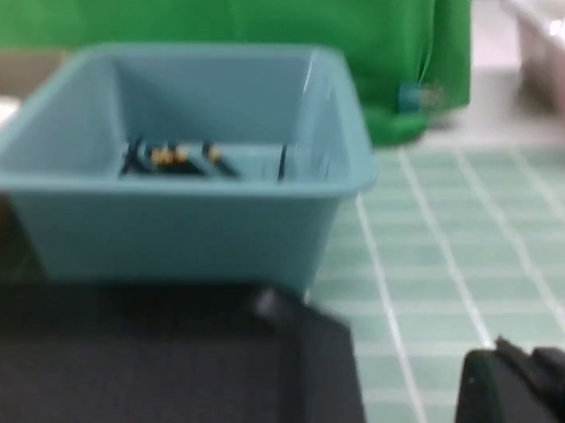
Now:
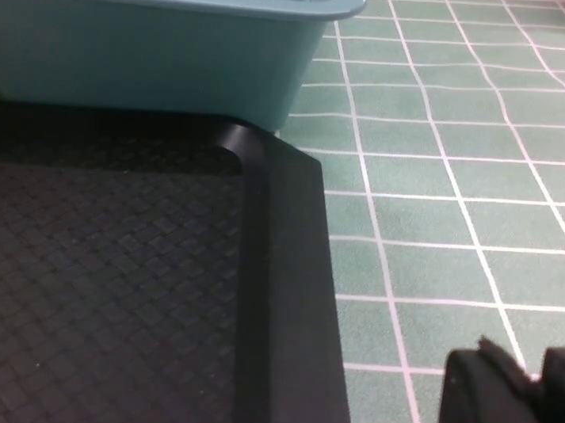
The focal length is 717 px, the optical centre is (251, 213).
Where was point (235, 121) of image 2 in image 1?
[266, 286]
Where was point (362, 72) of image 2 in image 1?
[384, 229]
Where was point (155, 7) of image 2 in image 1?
[186, 199]
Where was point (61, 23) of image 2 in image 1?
[104, 212]
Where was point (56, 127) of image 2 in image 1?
[100, 304]
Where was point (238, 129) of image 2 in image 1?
[269, 295]
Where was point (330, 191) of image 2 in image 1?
[360, 352]
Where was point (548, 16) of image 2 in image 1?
[557, 161]
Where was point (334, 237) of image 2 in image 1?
[369, 398]
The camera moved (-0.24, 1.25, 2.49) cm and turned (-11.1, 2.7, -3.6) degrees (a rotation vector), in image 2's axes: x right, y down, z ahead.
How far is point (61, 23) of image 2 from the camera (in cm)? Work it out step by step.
Match in image 1: (104, 212)
Lens distortion: small
With the camera's turn undone = (104, 212) rotated by (11.1, -2.7, 3.6) degrees = (70, 60)
Shift in y = 60 - 23 = 37 px
Pixels from centre = 60 - 213 = -153 px
Depth = (focal length * move down - pixels from centre * move ahead) / shift = (717 * 1.25 - (-153) * 2.49) / 37 = (896.25 - (-380.97)) / 37 = 1277.22 / 37 = 34.5 cm
